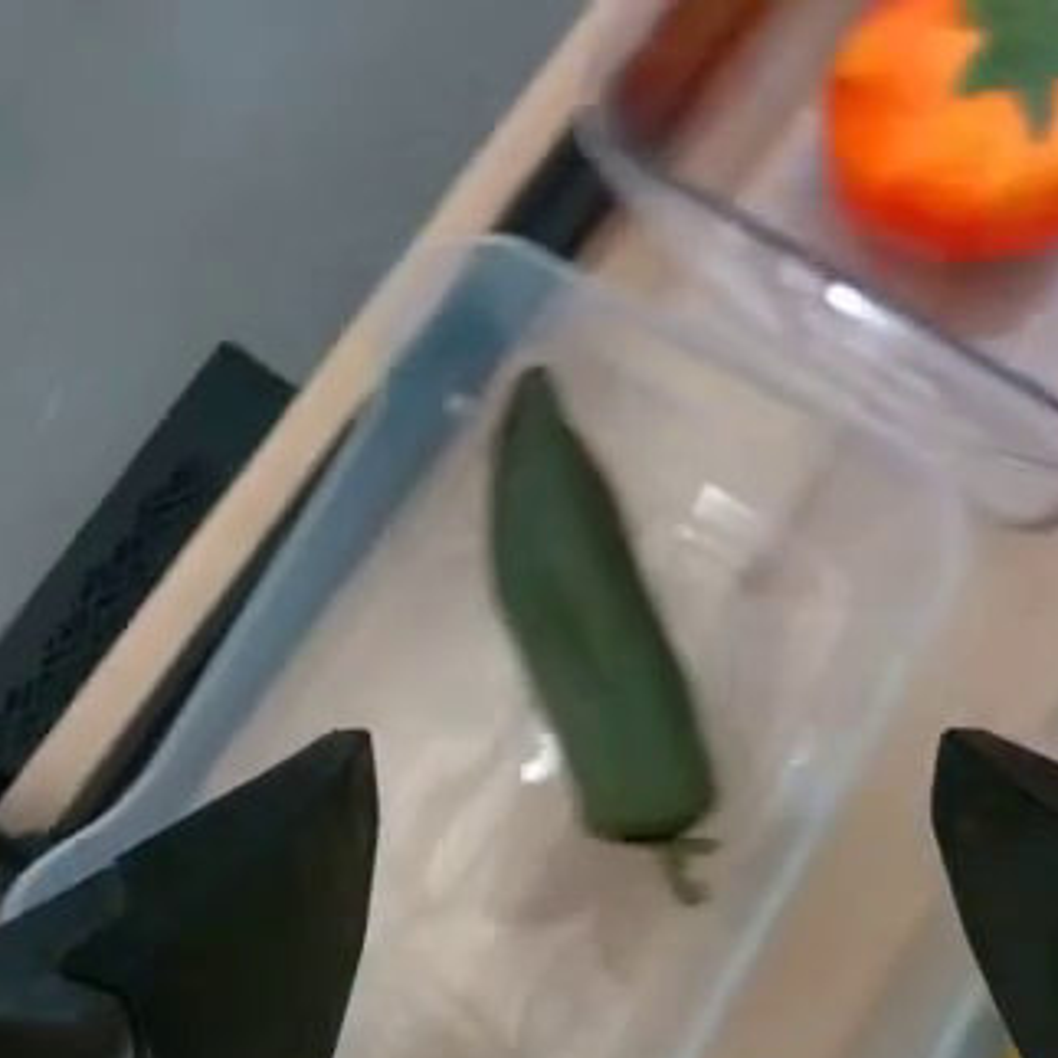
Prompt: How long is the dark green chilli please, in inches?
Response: around 5 in

